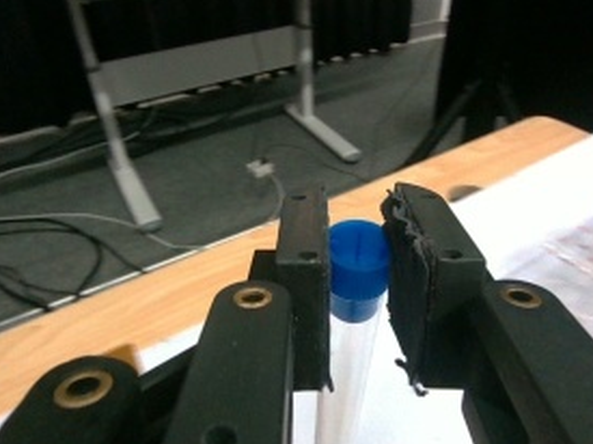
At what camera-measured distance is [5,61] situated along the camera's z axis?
1.74 m

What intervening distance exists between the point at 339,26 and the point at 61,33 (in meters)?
1.26

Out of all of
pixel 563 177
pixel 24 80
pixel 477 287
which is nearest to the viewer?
pixel 477 287

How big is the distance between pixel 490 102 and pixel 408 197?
5.409 feet

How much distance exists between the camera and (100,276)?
4.272ft

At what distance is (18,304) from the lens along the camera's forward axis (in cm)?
123.2

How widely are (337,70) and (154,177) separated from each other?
1.21 m

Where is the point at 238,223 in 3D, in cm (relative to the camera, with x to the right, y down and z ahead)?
(-17.7, 0.3, 145.7)

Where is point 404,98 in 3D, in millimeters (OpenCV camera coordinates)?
(497, -570, 2121)

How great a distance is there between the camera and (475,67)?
1483 mm

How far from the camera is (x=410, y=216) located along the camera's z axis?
0.09 metres

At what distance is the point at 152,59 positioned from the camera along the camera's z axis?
155.5 cm

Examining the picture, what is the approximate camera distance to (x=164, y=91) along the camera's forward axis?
1646mm

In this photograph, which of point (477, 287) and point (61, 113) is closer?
point (477, 287)

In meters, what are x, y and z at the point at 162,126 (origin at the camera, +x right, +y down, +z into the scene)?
(-0.553, -0.400, 1.959)

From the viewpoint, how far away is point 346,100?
211.5 centimetres

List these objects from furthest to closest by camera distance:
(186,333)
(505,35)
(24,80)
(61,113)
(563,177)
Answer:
(61,113), (24,80), (505,35), (563,177), (186,333)

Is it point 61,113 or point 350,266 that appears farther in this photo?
point 61,113

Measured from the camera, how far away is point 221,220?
4.813 ft

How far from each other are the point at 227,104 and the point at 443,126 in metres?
0.98

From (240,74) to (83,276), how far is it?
0.91 m

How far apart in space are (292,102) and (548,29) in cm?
111.4

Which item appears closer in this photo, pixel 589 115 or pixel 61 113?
pixel 589 115
